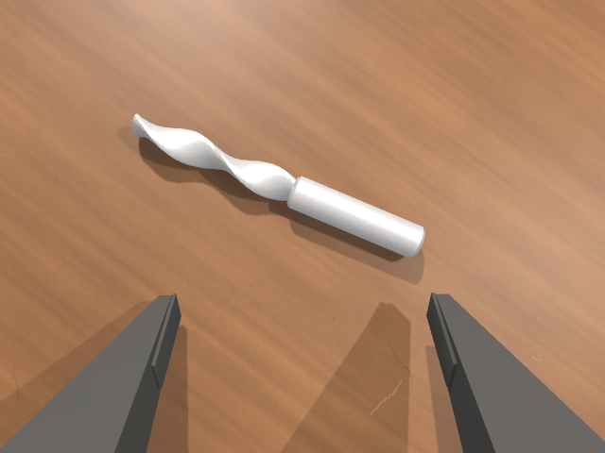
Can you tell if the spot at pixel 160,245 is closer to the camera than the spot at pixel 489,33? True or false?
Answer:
True.
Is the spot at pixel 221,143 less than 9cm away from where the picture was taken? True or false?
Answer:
False.
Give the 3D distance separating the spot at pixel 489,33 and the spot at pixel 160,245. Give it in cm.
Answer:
12.5
